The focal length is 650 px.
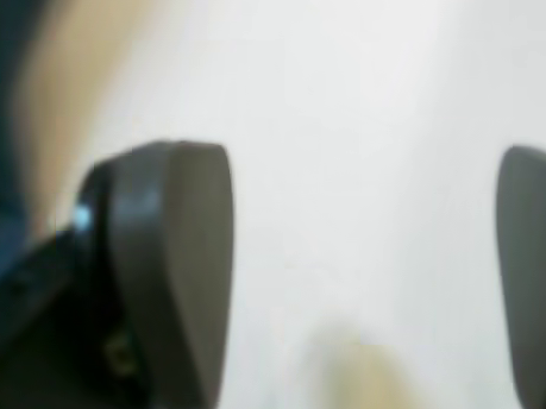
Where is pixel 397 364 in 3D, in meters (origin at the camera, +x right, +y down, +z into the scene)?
(0.031, 0.039, 0.155)

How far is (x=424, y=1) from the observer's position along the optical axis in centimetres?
16.8

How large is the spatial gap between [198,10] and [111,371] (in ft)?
0.334

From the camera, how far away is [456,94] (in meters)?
0.165

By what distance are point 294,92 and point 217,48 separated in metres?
0.021

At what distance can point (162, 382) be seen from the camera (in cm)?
9.1

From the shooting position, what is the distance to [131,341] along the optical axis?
0.292 feet

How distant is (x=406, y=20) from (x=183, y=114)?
61 mm

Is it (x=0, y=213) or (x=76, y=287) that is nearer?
(x=76, y=287)

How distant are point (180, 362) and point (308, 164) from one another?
3.14 inches

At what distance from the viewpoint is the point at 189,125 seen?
0.160 m

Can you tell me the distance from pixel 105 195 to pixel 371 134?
0.297ft

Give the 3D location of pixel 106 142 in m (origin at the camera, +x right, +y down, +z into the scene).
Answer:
(-0.038, -0.014, 0.159)

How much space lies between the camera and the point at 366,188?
0.160m

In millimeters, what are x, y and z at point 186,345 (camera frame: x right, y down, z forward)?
(-11, 19, 89)

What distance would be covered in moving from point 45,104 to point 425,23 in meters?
0.094

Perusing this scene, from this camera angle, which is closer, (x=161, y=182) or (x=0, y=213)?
(x=161, y=182)

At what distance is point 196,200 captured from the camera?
9.7cm

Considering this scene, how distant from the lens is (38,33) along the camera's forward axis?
163mm

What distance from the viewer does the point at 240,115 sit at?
0.161m
